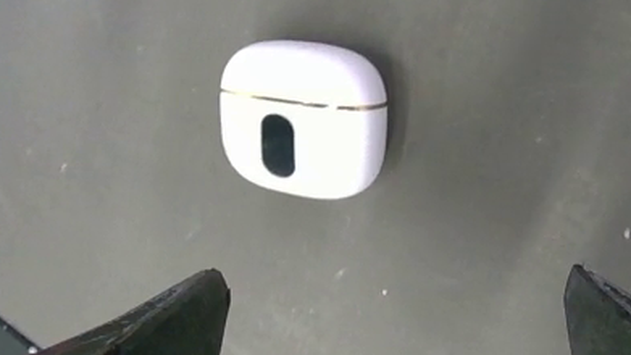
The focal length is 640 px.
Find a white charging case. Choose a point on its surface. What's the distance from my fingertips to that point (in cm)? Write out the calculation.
Where the fingertips would meet: at (395, 283), depth ≈ 14.9 cm
White charging case: at (302, 102), depth ≈ 17.5 cm
Forward = object depth − fingertip depth = 17.5 − 14.9 = 2.6 cm
Right of the fingertips ≈ -2.6 cm
Down from the fingertips ≈ -4.6 cm
Total distance = √(forward² + right² + down²) = √(2.6² + (-2.6)² + (-4.6)²) = 5.9 cm
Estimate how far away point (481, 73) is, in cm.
17.5
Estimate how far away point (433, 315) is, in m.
0.202
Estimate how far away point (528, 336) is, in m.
0.189
